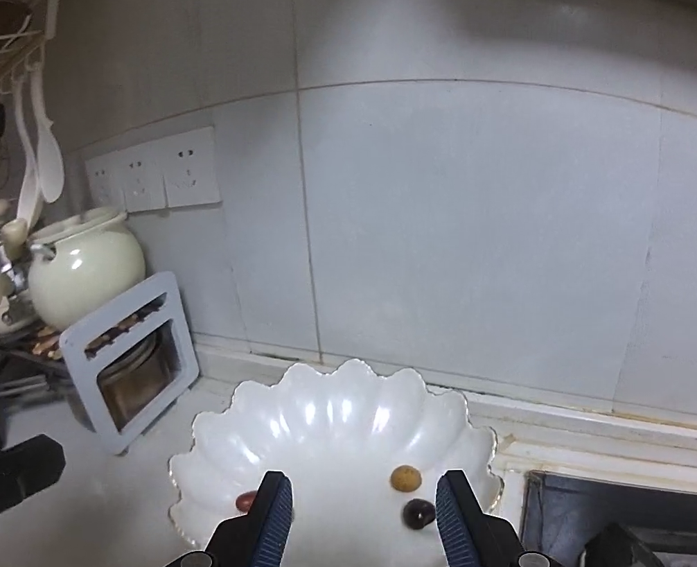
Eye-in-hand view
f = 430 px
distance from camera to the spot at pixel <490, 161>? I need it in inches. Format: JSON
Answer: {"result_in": 13.8}
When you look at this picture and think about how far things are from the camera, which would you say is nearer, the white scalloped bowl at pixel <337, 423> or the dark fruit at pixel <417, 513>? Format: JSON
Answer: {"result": "dark fruit"}
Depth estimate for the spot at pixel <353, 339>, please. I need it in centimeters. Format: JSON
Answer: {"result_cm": 47.7}
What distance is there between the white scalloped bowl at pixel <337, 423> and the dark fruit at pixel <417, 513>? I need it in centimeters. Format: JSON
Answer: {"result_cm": 14.6}
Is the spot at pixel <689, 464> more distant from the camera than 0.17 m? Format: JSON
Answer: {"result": true}
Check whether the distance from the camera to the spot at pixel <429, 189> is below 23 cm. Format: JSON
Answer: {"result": false}
